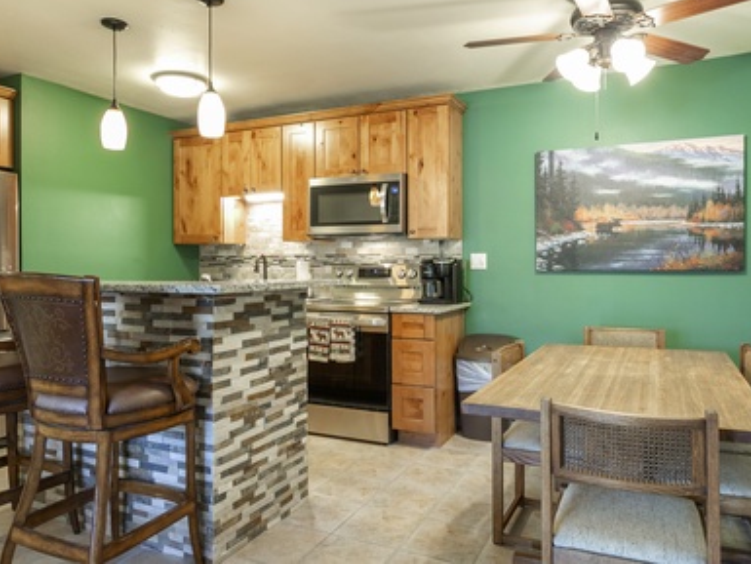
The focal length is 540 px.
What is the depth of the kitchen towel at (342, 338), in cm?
355.7
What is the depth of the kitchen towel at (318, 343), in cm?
361.9
